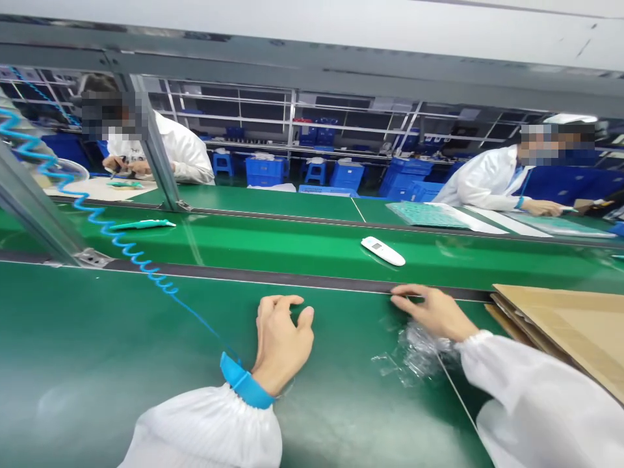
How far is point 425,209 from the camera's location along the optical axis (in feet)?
2.99

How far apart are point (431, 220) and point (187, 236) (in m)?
0.94

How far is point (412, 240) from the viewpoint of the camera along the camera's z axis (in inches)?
55.94

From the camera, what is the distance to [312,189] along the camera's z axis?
2155 millimetres

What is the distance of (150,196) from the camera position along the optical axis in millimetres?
754

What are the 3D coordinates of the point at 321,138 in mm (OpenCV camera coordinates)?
(243, -3372, 5411)

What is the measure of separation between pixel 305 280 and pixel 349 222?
49.6 cm

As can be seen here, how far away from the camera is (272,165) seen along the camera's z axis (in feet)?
9.54

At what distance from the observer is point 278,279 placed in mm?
421

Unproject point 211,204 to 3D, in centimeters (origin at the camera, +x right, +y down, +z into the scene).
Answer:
(-60.1, -23.3, 117.4)

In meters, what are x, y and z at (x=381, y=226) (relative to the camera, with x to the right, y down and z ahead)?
(0.286, -0.044, 0.848)

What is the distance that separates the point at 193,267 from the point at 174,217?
0.41 meters

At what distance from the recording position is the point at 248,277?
418mm

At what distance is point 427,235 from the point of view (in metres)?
1.42

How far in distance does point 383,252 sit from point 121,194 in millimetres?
982

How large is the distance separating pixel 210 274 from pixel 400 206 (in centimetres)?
82.6

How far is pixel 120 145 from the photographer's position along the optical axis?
33.86 inches
